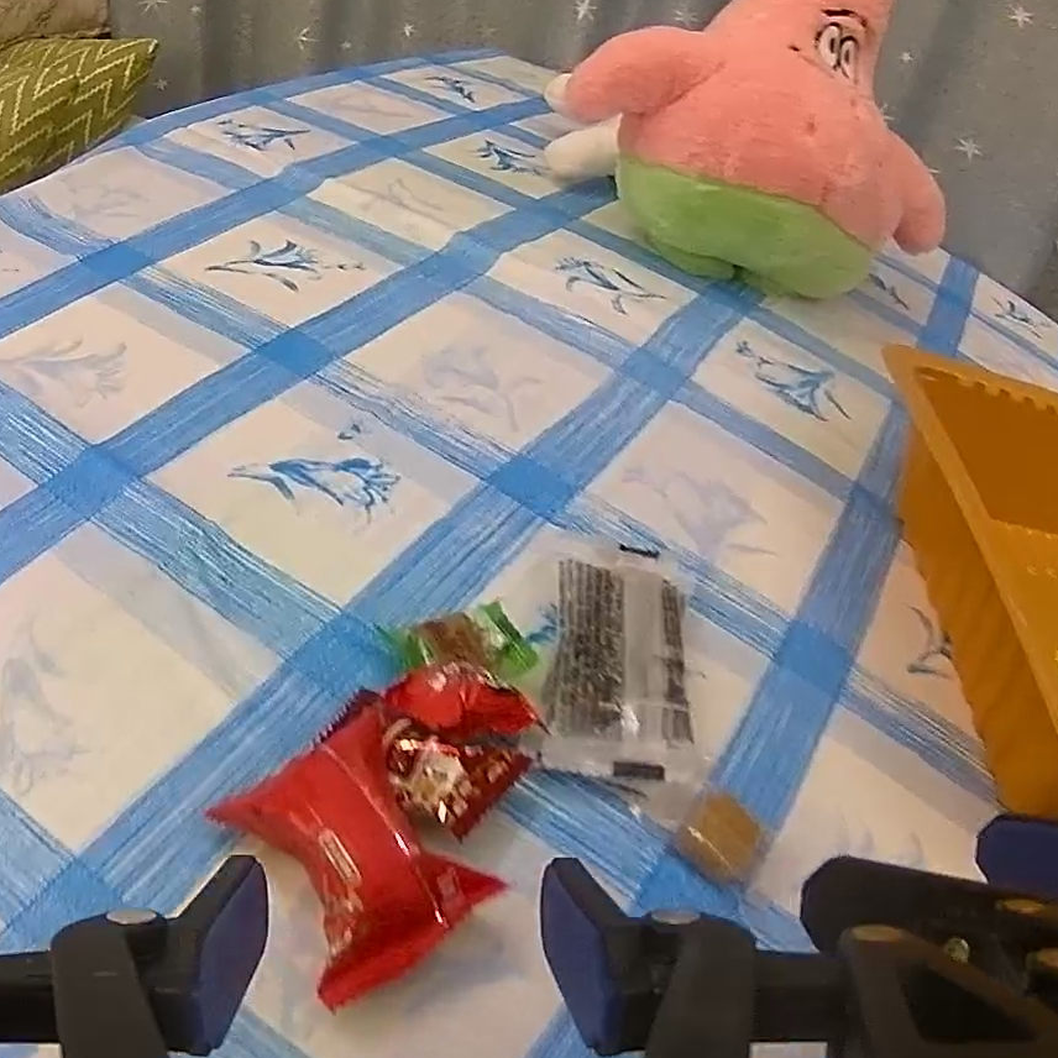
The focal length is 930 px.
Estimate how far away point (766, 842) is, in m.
0.256
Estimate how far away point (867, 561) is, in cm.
34.5
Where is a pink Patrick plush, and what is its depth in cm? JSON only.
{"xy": [759, 156], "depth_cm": 38.9}
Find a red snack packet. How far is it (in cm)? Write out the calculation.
Position in the image: (326, 808)
Endpoints: (286, 764), (423, 957)
Apparent size = sqrt((423 - 286)^2 + (957 - 764)^2) = 237 px
Physical size: about 5.6 cm
Depth = focal length * physical size / apparent size = 930 * 5.6 / 237 = 22.0 cm
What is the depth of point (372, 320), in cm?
39.2
